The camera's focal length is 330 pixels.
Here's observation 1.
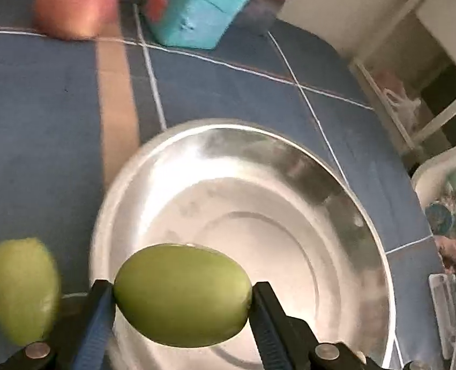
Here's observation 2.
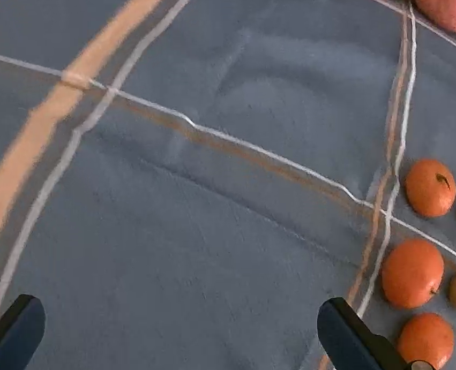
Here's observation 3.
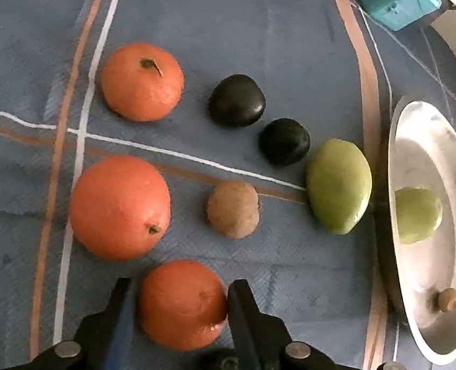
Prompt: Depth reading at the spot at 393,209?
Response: 18.3 centimetres.

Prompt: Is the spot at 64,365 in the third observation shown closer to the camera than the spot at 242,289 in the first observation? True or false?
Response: True.

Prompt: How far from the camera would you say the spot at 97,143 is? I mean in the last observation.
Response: 13.3 centimetres.

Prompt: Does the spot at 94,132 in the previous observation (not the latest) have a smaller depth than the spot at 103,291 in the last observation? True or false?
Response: False.

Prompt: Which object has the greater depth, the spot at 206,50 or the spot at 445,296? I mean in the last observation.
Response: The spot at 445,296.

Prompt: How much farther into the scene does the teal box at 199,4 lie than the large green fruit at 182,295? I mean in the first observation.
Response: 16.6 centimetres.

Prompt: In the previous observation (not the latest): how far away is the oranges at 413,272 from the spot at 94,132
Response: 20.2 centimetres.

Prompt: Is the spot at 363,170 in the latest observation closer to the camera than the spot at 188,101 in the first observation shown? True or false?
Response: True.

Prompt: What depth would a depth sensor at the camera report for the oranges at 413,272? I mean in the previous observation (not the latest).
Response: 14.6 centimetres.

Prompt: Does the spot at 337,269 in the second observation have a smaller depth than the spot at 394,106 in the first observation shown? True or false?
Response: True.

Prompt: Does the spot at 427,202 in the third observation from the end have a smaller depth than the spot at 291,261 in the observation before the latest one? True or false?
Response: False.

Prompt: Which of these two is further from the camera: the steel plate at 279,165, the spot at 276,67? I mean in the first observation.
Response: The spot at 276,67.

